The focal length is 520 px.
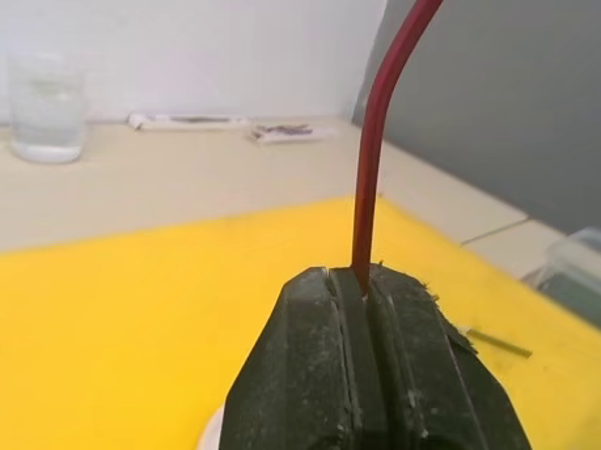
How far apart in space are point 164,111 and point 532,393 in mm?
570

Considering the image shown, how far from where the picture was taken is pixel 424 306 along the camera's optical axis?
0.245 ft

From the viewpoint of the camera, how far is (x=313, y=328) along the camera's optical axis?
6.9 centimetres

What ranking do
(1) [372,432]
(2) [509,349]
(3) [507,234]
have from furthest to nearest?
(3) [507,234], (2) [509,349], (1) [372,432]

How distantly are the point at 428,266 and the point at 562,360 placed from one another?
13.8 centimetres

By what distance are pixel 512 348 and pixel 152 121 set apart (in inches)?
20.07

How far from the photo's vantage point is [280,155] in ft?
2.33

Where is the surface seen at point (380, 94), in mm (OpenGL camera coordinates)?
(12, 20, -80)

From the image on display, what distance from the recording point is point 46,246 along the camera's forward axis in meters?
0.38

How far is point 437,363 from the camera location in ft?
0.21

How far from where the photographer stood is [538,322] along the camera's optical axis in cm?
43.7

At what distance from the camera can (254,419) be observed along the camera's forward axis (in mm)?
59

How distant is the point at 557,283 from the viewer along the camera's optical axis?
1.583 ft

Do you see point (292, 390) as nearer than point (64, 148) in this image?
Yes

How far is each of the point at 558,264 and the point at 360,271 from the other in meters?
0.46

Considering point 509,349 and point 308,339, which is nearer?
point 308,339

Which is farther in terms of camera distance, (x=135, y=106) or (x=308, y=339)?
(x=135, y=106)

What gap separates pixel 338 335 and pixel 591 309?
0.48m

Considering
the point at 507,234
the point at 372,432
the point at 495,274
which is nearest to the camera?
the point at 372,432

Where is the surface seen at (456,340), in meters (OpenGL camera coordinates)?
(0.021, -0.016, -0.070)

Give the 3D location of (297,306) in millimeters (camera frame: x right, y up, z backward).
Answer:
(0, -12, -73)

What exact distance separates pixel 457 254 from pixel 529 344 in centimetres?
13.4

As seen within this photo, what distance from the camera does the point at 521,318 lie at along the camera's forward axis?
43.4 centimetres
